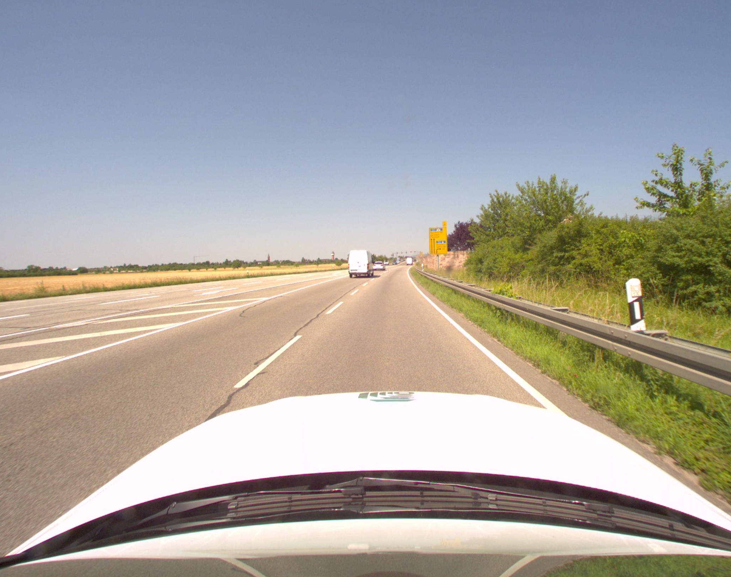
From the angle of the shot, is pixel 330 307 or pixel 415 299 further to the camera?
pixel 415 299

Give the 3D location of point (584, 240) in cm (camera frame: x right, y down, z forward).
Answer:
(823, -176, 1235)

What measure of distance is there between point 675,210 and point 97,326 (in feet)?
48.3

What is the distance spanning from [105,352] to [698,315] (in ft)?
37.6

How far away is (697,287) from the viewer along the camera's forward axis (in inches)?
286

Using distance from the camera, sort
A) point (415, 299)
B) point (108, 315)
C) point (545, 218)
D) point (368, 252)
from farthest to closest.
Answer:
point (368, 252) > point (545, 218) > point (415, 299) > point (108, 315)

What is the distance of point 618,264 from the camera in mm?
11305

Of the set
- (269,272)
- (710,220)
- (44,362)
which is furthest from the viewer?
(269,272)

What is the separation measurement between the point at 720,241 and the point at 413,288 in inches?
526

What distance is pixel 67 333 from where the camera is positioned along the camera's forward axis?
8.06 m

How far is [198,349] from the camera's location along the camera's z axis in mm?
6428

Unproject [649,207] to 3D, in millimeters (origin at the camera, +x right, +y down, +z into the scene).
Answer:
(9134, -2563, 10414)

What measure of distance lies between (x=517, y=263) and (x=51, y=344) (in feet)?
64.4

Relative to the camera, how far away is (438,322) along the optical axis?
8571 mm

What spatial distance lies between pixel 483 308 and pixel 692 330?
13.3ft

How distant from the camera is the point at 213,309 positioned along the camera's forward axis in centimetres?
1183

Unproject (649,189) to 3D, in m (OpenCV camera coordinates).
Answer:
(8.99, -3.07, 10.20)

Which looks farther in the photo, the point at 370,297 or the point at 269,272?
the point at 269,272

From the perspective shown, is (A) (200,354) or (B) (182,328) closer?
(A) (200,354)

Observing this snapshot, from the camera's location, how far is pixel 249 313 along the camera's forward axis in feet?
35.2

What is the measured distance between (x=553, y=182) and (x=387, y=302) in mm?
13540

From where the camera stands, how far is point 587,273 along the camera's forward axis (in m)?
12.9

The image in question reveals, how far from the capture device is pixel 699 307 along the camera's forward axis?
7.57 metres
